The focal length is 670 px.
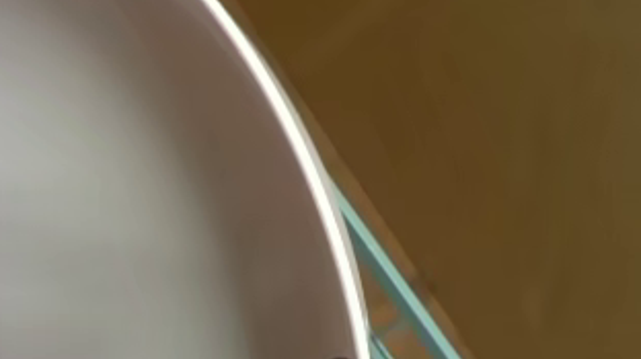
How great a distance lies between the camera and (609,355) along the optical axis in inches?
19.56

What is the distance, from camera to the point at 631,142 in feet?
1.472

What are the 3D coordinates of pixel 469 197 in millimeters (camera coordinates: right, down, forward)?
(121, 15, 534)

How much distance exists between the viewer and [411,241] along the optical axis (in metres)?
0.576

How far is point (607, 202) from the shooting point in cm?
46.9

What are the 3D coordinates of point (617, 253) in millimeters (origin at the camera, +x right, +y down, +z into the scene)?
(217, 54, 474)

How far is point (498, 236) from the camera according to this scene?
527 millimetres

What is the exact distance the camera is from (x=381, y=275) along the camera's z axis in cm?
37.1

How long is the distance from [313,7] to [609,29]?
250mm

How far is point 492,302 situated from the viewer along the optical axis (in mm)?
545

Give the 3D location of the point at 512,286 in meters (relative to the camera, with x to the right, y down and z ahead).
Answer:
(0.155, 0.086, 0.530)

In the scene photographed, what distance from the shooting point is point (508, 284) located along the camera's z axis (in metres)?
0.532

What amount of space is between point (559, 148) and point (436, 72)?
11.3 cm

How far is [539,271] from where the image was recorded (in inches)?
20.24

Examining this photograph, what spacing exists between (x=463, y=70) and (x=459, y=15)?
0.043 metres
